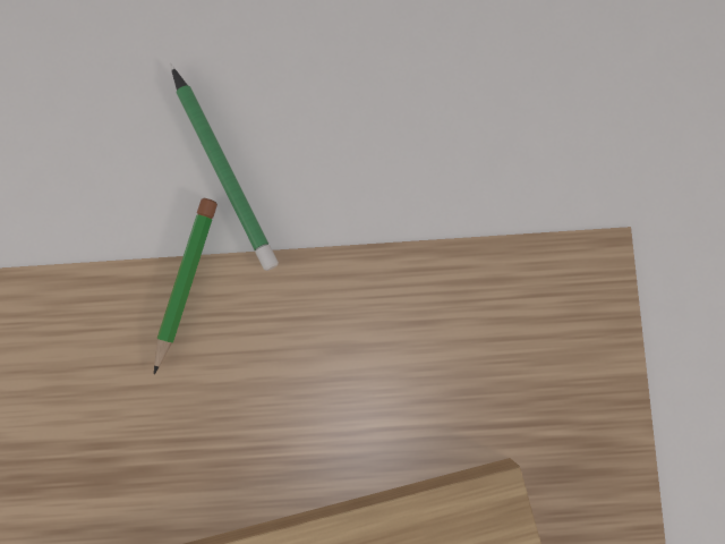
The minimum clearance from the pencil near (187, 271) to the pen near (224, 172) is 0.6 centimeters.
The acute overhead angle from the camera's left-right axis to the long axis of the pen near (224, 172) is 63°.
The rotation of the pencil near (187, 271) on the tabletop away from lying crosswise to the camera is 74°.
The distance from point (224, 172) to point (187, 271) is 5.3 centimeters.
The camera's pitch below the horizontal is 84°.
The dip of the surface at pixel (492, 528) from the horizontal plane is 0°.
